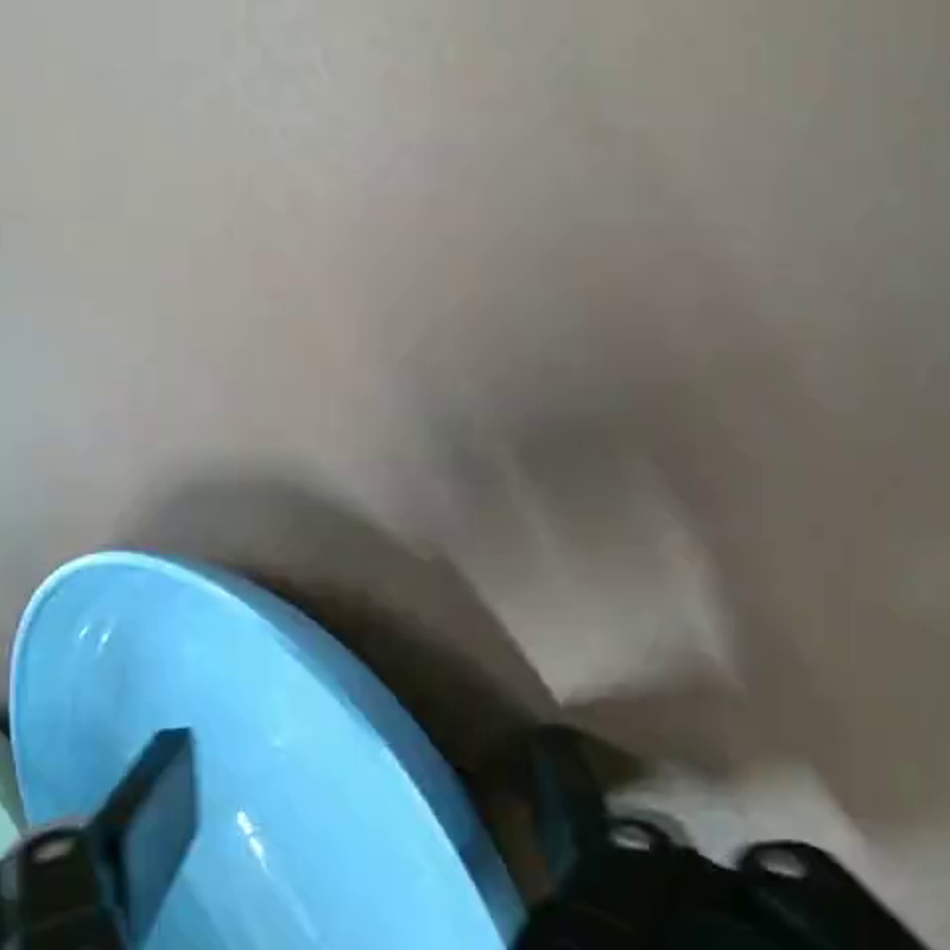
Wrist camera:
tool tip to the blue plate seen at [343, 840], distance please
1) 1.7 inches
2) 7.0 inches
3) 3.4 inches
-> 1
